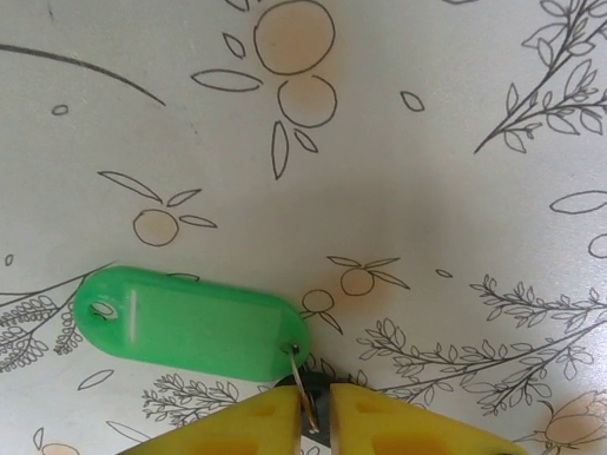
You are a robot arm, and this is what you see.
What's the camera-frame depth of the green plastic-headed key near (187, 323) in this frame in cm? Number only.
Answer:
9.3
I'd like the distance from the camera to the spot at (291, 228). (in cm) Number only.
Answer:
8.6
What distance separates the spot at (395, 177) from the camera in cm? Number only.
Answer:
8.1
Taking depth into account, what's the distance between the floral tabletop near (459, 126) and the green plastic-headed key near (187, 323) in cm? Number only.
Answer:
6.4
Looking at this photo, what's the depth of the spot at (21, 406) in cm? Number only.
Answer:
10.9
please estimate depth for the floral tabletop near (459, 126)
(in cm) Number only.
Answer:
7.7
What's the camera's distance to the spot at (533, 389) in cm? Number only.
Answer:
10.1
